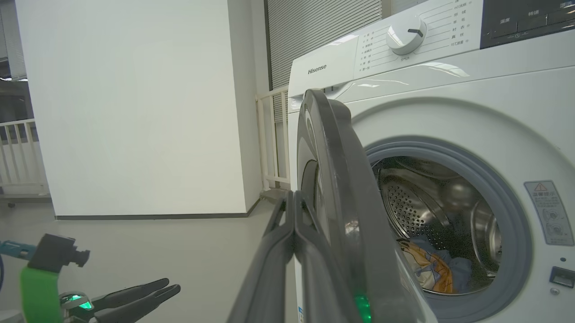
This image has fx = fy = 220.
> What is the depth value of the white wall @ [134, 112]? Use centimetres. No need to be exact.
Close to 151 cm.
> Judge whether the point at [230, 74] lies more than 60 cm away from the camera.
Yes.
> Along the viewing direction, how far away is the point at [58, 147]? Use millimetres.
I'd say 1586 mm.
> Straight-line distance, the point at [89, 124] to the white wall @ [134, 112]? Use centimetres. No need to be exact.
Looks like 38 cm.
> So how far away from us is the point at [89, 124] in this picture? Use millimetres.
Depth: 1545 mm.
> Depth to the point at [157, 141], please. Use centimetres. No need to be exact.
Close to 154 cm.
